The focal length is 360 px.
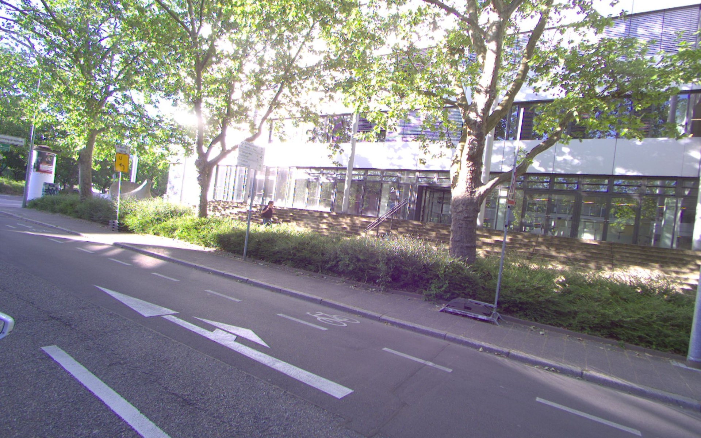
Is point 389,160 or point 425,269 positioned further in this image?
point 389,160

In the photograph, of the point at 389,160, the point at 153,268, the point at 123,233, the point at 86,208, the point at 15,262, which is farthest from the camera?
the point at 389,160

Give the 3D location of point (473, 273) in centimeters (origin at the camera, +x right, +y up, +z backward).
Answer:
(271, -97, -803)

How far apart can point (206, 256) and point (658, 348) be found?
36.7 feet

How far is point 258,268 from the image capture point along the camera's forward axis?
10209 mm

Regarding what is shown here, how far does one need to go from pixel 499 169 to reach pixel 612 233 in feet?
23.3

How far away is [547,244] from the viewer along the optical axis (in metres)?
14.3

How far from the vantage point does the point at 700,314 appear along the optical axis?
5.74 meters

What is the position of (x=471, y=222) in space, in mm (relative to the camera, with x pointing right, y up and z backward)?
(2827, 143, -8565)

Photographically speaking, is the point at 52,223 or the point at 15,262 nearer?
the point at 15,262

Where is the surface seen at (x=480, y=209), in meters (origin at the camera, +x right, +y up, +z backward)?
(3.08, 0.45, -8.63)

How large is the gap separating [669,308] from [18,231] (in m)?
18.1

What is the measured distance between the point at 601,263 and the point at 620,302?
603 cm

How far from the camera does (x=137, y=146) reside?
25.7 m

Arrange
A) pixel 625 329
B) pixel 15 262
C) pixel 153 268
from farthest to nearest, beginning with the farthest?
1. pixel 153 268
2. pixel 15 262
3. pixel 625 329

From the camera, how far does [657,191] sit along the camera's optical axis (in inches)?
800

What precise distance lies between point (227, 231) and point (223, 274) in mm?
3888

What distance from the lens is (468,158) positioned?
8.60 metres

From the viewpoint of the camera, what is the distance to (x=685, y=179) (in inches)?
629

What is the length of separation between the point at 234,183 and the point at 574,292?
28.8 metres

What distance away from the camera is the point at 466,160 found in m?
8.64

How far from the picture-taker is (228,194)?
32.0 m

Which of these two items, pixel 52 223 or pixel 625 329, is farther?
pixel 52 223
